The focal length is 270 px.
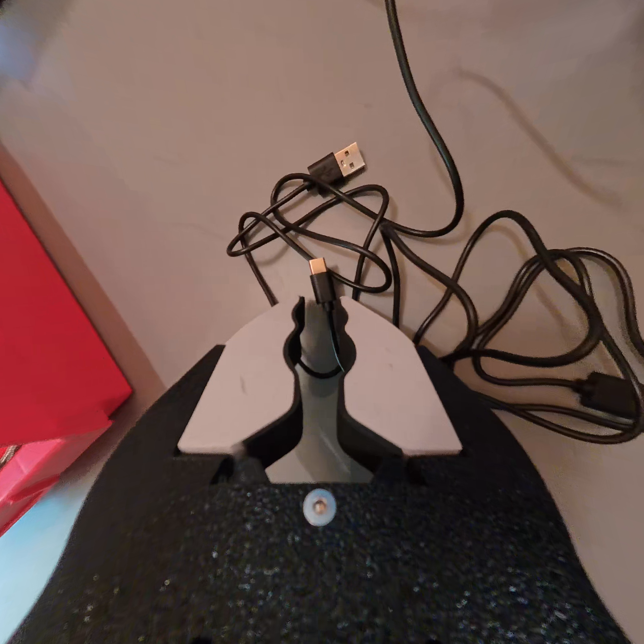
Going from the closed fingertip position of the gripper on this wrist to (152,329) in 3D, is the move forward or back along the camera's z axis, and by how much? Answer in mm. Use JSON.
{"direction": "forward", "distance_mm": 39}

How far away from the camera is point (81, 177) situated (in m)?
0.198

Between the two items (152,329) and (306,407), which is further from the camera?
(152,329)

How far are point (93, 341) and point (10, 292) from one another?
49mm

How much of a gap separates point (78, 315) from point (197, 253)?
0.102m

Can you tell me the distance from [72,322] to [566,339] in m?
0.283

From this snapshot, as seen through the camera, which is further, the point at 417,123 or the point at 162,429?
the point at 417,123

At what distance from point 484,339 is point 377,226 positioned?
74 millimetres

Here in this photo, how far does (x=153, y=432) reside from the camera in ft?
0.215

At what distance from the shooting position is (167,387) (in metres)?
0.179

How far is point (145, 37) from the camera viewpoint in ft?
0.594

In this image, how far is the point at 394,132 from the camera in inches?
5.45

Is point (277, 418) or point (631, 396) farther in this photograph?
point (631, 396)

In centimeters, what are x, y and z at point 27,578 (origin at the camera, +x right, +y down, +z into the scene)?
(-23.6, 20.6, 21.7)

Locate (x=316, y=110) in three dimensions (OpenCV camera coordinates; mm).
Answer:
(-3, -117, 150)

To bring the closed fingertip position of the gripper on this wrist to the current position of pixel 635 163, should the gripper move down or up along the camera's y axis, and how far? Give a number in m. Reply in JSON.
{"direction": "up", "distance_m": 0.055}

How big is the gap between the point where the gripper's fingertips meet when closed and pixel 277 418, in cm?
8.3

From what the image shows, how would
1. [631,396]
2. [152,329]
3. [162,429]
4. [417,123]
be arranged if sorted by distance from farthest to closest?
[152,329]
[417,123]
[631,396]
[162,429]

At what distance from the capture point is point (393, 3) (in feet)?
0.315

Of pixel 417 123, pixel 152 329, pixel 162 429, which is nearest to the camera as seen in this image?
pixel 162 429

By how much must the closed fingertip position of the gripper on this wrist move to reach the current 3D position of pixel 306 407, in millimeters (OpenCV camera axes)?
(-8, 58, 9)

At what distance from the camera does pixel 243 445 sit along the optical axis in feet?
0.207

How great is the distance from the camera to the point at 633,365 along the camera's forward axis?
0.112m

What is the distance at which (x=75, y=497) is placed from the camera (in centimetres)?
20.2

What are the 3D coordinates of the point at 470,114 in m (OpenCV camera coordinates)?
(0.071, -0.099, 0.129)

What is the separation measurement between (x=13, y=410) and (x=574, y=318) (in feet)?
0.837

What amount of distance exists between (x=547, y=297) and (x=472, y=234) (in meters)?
0.043
